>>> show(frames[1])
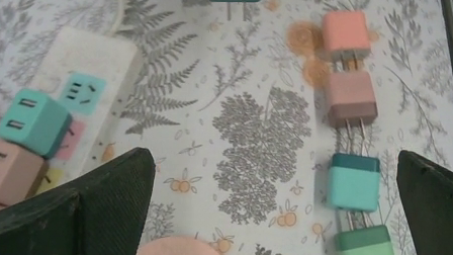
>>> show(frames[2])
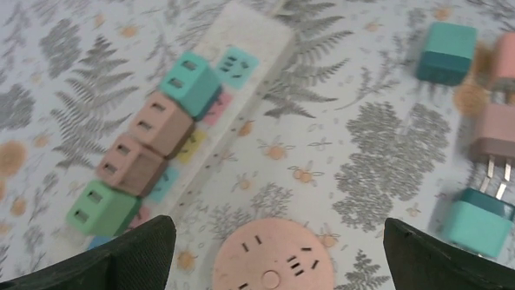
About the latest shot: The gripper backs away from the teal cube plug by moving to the left.
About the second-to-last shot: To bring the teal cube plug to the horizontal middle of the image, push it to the right.
